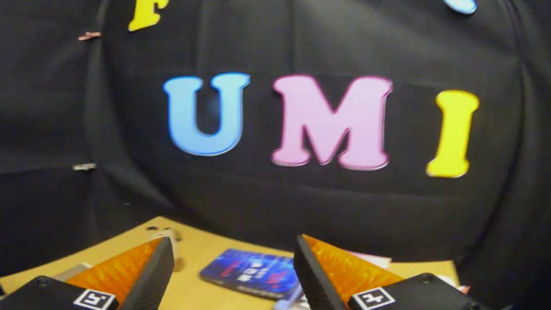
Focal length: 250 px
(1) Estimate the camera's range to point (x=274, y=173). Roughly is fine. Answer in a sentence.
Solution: Point (x=274, y=173) sits about 0.79m away.
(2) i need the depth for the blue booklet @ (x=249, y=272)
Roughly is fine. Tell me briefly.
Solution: About 0.57m from the camera.
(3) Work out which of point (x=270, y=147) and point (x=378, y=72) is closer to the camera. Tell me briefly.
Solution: Point (x=378, y=72), it seems.
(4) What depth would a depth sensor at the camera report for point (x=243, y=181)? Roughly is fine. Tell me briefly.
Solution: Close to 0.83m.
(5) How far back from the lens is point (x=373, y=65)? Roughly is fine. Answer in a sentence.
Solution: I'd estimate 0.64m.
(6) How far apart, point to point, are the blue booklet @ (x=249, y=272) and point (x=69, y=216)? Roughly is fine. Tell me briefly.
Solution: Close to 0.88m.
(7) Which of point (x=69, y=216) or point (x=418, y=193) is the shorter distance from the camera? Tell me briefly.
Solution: Looks like point (x=418, y=193).
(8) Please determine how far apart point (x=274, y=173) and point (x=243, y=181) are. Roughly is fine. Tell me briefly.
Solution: Straight line: 0.12m.
